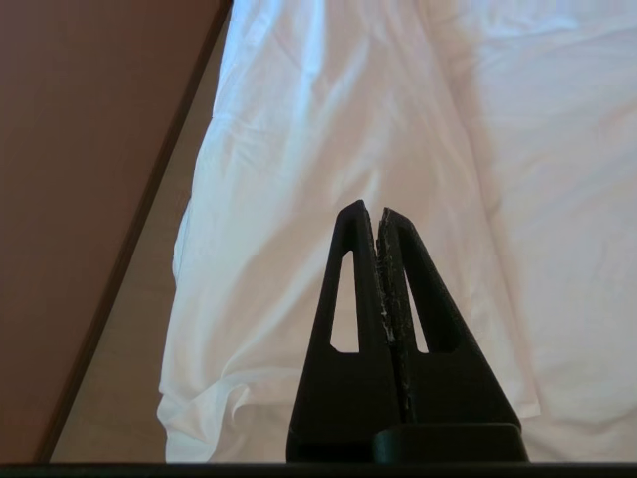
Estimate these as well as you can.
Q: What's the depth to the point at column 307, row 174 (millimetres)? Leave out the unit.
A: 402
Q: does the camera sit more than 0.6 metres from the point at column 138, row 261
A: yes
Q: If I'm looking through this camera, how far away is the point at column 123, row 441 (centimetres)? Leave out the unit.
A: 122.9
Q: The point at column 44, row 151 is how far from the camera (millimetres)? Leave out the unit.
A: 1162
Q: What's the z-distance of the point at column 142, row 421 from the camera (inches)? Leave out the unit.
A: 48.2
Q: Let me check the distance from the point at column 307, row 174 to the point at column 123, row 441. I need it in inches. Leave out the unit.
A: 46.0
